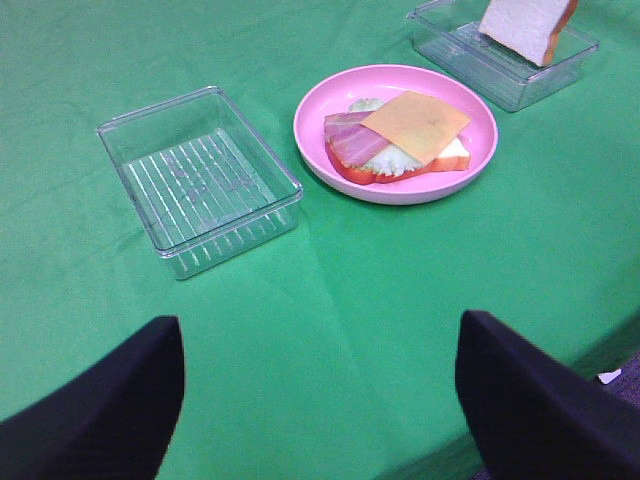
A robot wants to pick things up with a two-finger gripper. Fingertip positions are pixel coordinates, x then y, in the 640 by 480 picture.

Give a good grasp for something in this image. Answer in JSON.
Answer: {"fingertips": [[120, 211], [149, 198]]}

